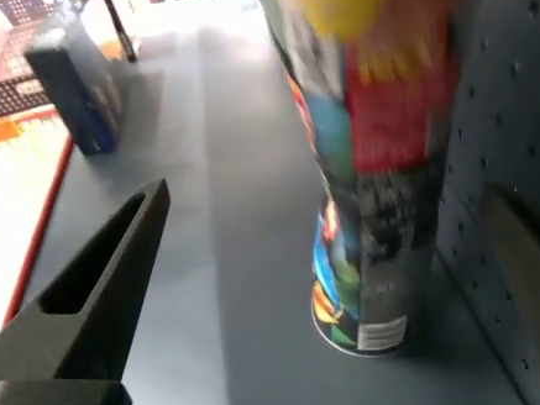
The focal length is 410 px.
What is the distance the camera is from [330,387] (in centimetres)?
23.1

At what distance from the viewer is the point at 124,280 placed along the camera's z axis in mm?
93

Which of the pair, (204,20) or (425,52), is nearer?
(425,52)

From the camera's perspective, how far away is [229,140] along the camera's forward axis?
1.368ft

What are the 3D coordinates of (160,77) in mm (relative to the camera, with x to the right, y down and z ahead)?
(-139, -161, 529)

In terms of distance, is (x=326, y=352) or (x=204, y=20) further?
(x=204, y=20)

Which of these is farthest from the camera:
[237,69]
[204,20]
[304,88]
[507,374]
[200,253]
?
[204,20]

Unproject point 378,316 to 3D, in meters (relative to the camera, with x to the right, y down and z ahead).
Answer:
(0.052, 0.055, 0.190)

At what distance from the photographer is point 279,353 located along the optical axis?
0.250 metres

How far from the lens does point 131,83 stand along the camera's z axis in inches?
20.53

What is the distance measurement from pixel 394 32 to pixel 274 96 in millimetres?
381

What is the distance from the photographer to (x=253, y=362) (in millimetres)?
249

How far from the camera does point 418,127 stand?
4.57 inches

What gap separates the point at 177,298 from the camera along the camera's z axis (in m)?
0.290

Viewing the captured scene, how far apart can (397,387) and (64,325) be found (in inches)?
8.03

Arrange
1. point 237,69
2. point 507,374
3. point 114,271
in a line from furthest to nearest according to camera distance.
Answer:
point 237,69
point 507,374
point 114,271

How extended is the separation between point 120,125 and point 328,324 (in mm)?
330

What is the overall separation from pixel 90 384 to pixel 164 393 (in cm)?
20.1

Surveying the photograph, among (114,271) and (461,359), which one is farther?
(461,359)

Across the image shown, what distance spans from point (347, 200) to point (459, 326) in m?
0.155

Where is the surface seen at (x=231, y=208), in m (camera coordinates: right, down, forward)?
(-0.032, 0.005, 0.347)

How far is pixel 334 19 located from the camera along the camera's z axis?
0.311ft

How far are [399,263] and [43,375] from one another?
13.1cm
